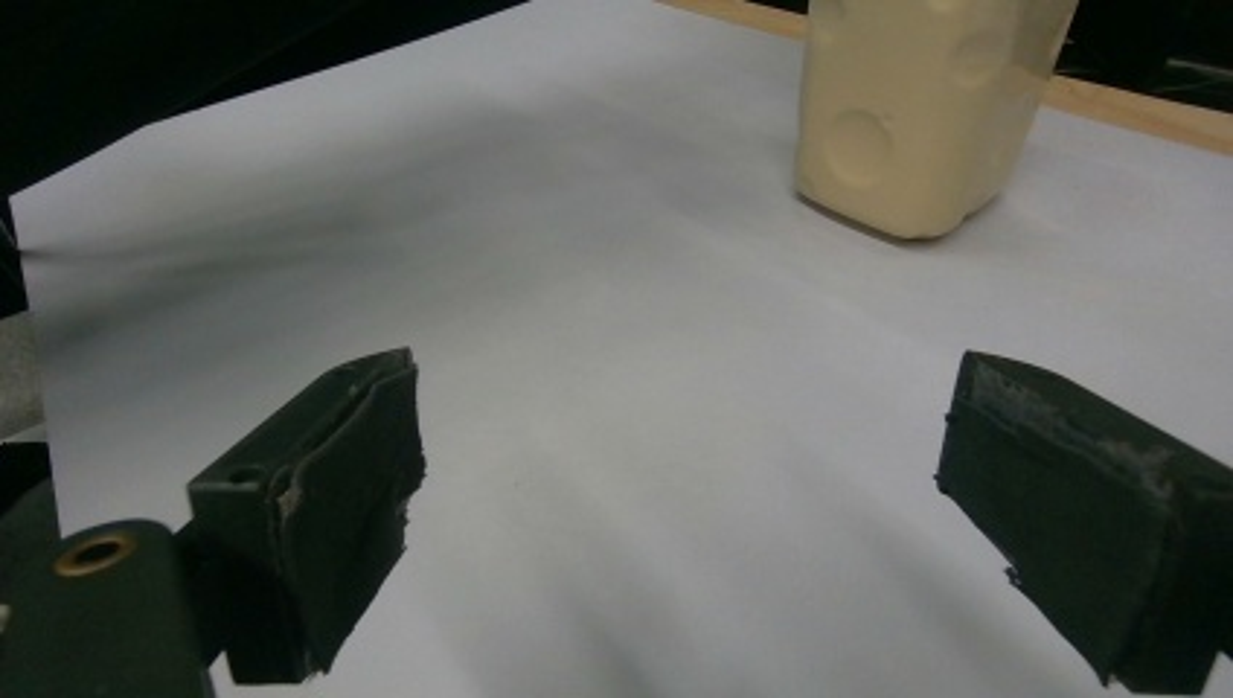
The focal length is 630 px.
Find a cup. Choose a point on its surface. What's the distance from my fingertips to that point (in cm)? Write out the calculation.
Where the fingertips would meet: pixel (665, 385), depth ~ 11.2 cm
Cup: pixel (923, 111), depth ~ 23.7 cm
Forward = object depth - fingertip depth = 23.7 - 11.2 = 12.5 cm
Right of the fingertips ~ 10.7 cm
Down from the fingertips ~ -9.6 cm
Total distance = sqrt(forward**2 + right**2 + down**2) = sqrt(12.5**2 + 10.7**2 + (-9.6)**2) = 19.0 cm
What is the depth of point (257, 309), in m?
0.297
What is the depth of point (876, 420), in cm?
21.7
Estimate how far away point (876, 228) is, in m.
0.282
